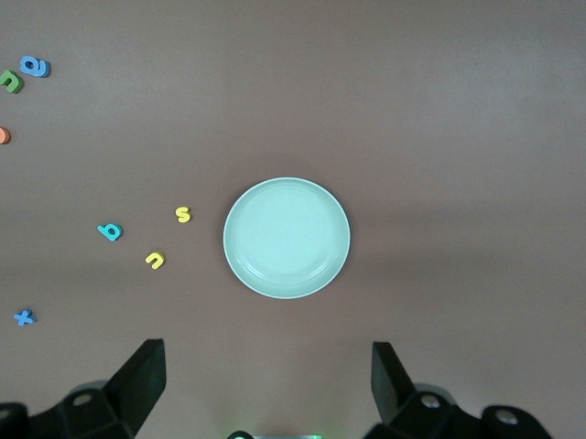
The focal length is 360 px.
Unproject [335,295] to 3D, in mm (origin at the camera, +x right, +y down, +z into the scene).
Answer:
(69, 129, 610)

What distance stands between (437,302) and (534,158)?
0.285 metres

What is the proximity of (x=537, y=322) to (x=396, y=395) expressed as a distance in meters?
0.680

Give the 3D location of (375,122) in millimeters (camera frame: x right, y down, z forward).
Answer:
(124, -152, 542)

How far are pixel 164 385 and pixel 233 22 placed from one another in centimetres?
49.6

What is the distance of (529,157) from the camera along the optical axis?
0.567m

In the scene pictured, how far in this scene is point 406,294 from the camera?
614mm

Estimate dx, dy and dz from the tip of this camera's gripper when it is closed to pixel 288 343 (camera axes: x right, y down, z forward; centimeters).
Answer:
(-0.1, 15.8, 46.4)

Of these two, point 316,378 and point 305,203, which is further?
point 316,378

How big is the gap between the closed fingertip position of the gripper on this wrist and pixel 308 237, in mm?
418

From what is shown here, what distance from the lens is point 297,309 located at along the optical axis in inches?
24.12

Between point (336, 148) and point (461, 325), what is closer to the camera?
point (336, 148)

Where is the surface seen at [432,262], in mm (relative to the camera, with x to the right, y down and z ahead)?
(234, 70, 602)

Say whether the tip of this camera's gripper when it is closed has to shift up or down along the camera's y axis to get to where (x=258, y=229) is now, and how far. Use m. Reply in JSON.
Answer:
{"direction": "up", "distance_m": 0.047}

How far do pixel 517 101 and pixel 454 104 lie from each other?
0.101 meters

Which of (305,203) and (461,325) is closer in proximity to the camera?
(305,203)

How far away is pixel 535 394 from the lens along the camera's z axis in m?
0.675

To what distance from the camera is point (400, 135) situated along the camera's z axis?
549mm

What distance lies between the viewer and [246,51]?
0.509 meters

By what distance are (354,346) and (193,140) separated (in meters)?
0.446

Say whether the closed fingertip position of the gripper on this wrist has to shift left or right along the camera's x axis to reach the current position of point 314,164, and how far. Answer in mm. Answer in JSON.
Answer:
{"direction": "right", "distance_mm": 41}

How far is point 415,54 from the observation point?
20.54 inches

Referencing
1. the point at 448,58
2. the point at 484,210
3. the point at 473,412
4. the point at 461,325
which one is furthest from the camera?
the point at 473,412

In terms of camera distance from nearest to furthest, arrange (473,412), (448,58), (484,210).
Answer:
(448,58)
(484,210)
(473,412)

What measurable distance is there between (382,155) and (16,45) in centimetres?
54.9

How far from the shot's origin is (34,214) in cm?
55.1

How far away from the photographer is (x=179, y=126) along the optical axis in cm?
53.0
